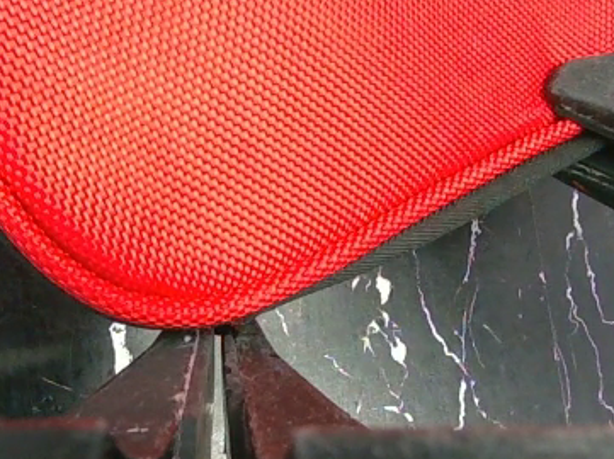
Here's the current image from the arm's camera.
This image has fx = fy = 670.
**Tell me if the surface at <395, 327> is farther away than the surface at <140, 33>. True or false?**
true

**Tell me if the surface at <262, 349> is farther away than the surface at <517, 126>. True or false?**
false

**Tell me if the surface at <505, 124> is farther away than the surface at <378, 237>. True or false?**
true

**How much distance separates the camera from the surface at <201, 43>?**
11.9 centimeters

